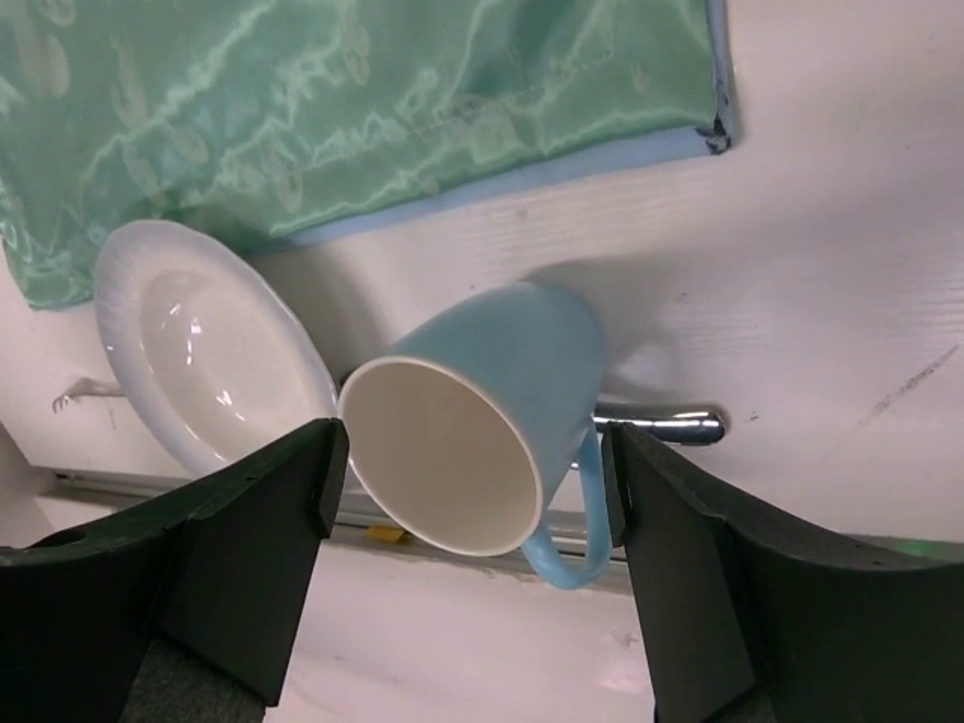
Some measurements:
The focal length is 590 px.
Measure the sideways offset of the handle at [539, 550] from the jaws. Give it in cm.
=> 2.2 cm right
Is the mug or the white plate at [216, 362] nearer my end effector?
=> The mug
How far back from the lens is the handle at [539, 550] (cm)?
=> 21.4 cm
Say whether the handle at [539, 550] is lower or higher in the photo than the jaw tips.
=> Lower
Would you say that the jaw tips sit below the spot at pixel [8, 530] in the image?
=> No
